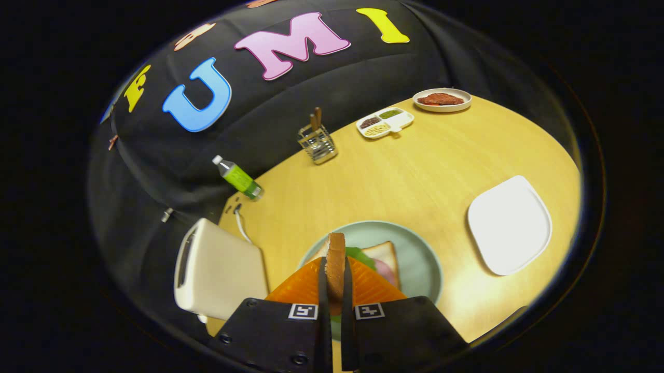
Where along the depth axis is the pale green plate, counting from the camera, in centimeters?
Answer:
19.6
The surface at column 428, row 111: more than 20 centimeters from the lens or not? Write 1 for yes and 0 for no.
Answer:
1
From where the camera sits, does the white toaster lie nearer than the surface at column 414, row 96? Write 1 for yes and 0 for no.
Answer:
1
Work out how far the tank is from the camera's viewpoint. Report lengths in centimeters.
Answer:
No tank in view.
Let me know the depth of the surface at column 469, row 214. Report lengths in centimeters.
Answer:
18.7
